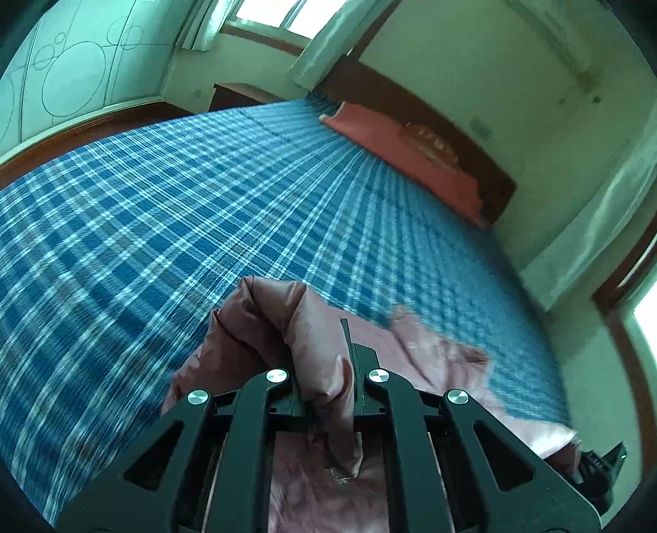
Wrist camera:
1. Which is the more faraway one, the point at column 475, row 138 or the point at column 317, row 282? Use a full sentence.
Comparing the point at column 475, row 138 with the point at column 317, row 282, the object at greater depth is the point at column 475, row 138.
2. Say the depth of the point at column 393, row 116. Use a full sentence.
The distance from the camera to the point at column 393, row 116 is 129.0 cm.
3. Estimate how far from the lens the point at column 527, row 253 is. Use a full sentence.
Measured from the camera, the point at column 527, row 253 is 114.3 cm away.
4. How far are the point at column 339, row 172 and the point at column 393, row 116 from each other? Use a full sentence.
The distance from the point at column 339, row 172 to the point at column 393, row 116 is 99.2 cm.
